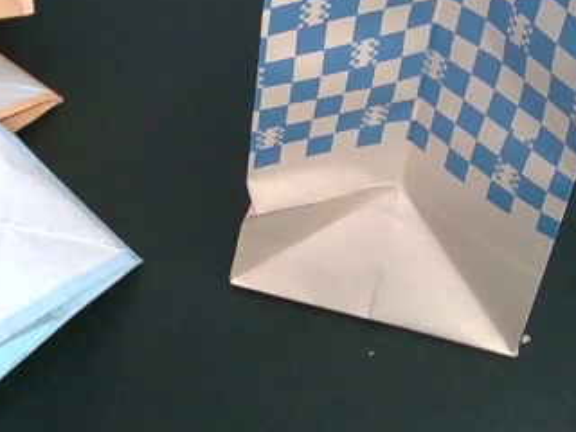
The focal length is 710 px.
between point (188, 405) and point (107, 224) which is further from camera
point (107, 224)
between point (197, 407) and point (227, 198) which is further from camera
point (227, 198)
between point (369, 288) and point (494, 234) which is further from camera
point (369, 288)
Point (369, 288) from point (107, 224), distance?
~155 mm
What's the camera's distance to point (206, 139)?
~441 mm
Say how far point (206, 139) is from point (227, 198).
~49 mm
How far do you reckon point (197, 407) is from point (188, 405)?
~4 mm
